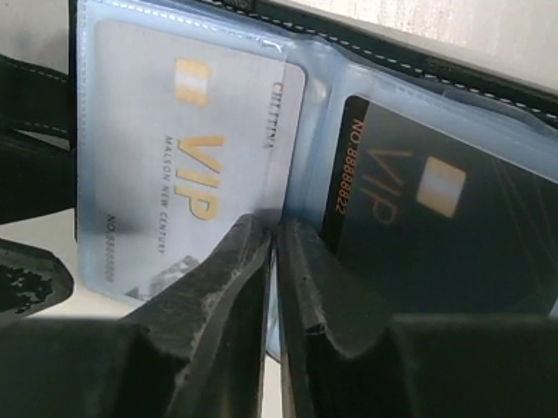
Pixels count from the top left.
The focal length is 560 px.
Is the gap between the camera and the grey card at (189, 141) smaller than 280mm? yes
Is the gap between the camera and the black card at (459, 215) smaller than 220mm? yes
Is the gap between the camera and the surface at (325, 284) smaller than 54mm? no
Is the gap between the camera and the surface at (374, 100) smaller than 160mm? yes
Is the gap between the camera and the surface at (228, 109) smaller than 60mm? no
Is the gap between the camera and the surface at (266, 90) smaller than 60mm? no
